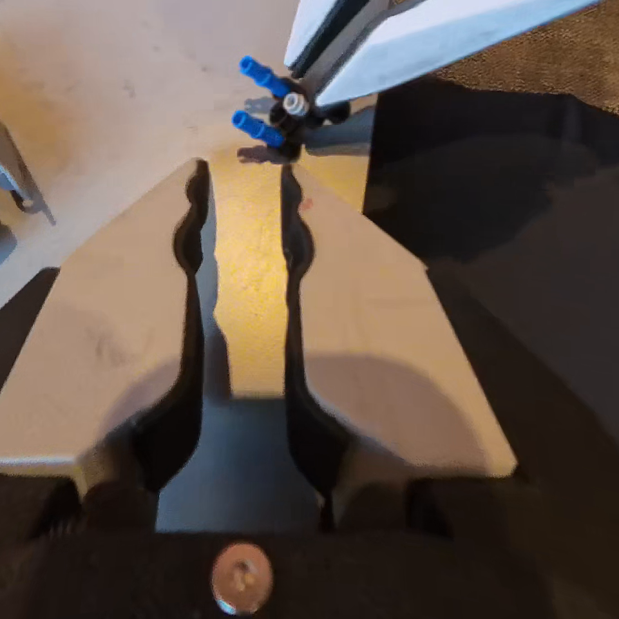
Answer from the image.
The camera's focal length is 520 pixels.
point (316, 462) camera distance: 80 mm
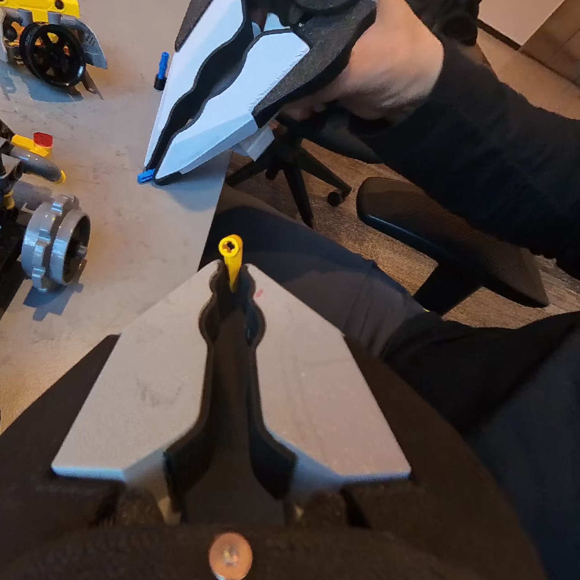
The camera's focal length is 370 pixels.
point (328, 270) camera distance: 375 mm
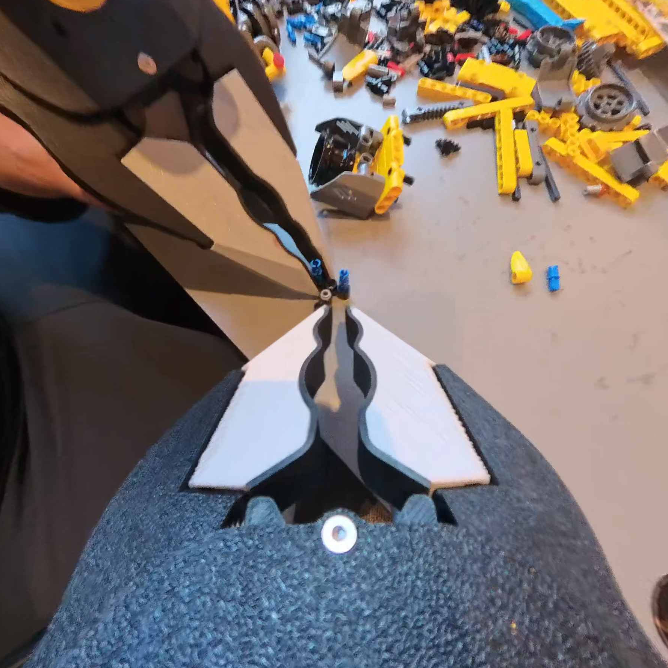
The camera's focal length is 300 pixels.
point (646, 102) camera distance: 236 mm
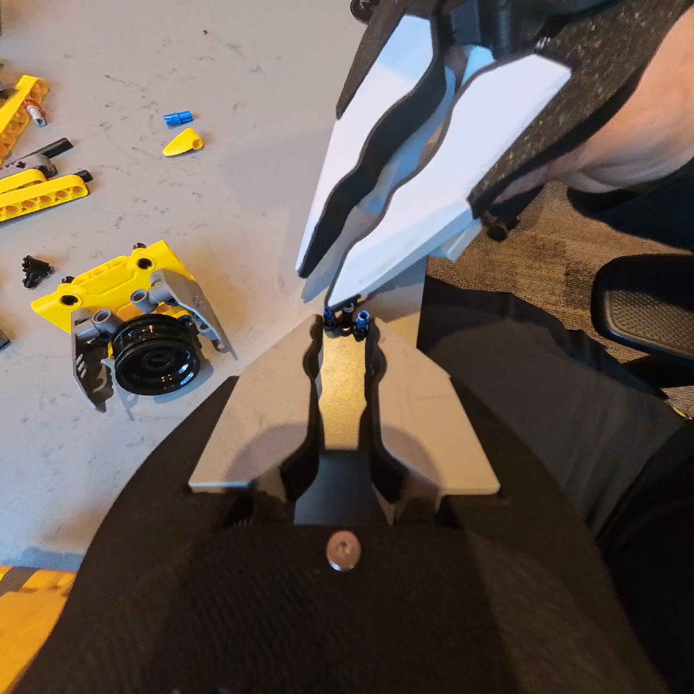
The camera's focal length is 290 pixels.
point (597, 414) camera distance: 240 mm
